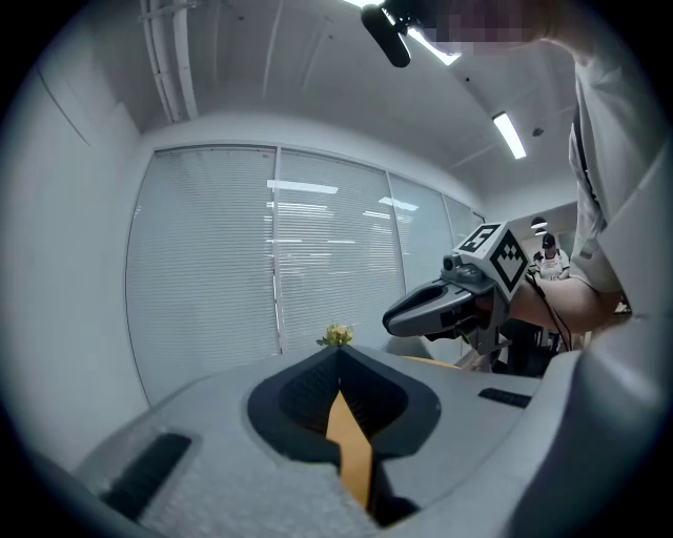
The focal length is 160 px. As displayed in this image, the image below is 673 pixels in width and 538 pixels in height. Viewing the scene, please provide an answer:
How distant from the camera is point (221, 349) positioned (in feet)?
2.566

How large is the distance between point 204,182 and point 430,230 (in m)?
2.214

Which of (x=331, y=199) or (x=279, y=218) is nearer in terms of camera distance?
(x=279, y=218)

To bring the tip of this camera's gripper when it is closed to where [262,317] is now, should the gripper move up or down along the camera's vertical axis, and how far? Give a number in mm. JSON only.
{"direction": "down", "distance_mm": 262}

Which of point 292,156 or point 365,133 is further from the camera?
point 365,133

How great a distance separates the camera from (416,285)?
1.459 m

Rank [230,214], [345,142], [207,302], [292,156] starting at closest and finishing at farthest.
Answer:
[207,302] → [230,214] → [292,156] → [345,142]

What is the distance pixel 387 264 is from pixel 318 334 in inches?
32.08

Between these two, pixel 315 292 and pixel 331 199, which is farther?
pixel 331 199

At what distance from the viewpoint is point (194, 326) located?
73.5 centimetres

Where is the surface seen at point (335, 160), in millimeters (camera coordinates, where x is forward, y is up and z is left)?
(1292, 989, 1)

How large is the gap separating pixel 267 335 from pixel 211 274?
1.690 feet

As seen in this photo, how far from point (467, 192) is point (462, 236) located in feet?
4.315

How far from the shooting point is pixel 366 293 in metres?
1.221

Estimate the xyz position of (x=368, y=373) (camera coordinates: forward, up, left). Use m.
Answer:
(0.073, -0.055, -0.017)

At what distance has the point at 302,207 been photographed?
1.111 meters

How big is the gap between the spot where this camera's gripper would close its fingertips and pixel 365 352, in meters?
0.018

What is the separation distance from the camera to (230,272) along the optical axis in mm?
876

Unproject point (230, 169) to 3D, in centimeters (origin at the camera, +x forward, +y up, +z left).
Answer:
(93.4, 72.7, 77.8)

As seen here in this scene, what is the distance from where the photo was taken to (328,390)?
8.5 centimetres

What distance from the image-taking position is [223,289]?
0.844 m

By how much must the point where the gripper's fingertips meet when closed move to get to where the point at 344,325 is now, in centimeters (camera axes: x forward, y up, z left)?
(100.6, -36.9, -5.3)

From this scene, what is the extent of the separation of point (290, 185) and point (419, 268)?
55.24 inches

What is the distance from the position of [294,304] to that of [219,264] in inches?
21.48

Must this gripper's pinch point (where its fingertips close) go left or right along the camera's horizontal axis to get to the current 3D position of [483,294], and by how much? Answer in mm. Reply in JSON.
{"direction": "right", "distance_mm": 144}

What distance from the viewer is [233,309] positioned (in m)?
0.854

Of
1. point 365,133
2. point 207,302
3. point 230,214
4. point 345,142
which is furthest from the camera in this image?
point 365,133
